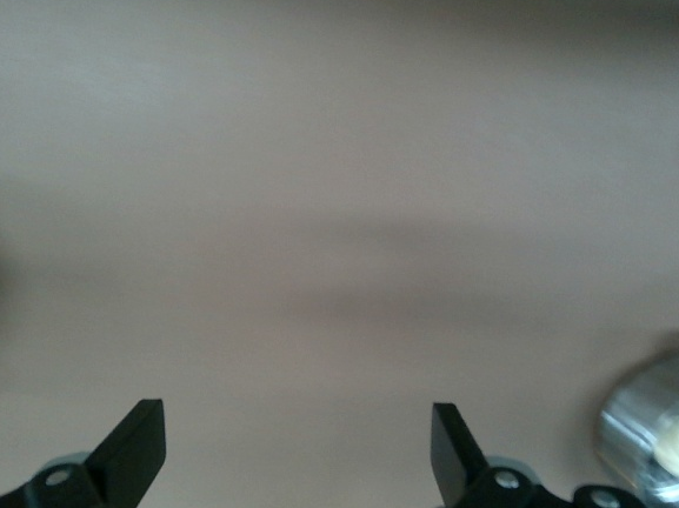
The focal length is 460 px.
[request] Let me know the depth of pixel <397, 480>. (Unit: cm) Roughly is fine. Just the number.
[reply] 63
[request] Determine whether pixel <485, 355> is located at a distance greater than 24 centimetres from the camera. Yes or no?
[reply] Yes
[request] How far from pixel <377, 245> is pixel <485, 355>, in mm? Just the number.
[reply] 210
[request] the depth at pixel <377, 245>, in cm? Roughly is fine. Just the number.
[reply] 54
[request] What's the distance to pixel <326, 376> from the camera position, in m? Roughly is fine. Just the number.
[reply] 0.58
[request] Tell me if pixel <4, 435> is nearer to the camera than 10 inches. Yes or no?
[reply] No
